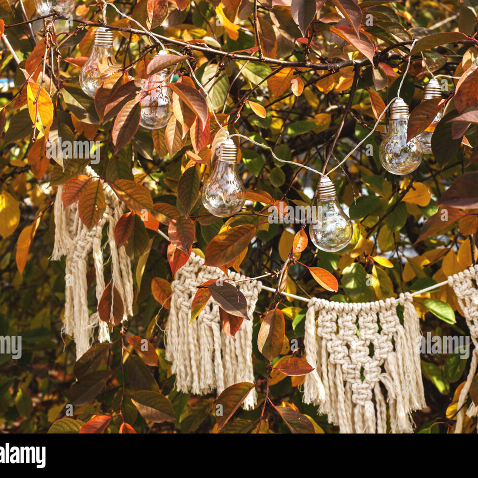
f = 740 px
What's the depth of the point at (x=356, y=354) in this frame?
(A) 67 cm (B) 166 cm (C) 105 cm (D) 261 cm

(C) 105 cm

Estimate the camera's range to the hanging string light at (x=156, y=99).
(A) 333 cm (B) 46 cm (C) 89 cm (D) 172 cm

(C) 89 cm

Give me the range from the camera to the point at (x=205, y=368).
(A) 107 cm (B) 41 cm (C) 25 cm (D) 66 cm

(A) 107 cm

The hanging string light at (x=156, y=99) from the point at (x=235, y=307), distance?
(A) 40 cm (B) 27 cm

(B) 27 cm

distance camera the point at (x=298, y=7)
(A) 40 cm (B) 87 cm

(B) 87 cm

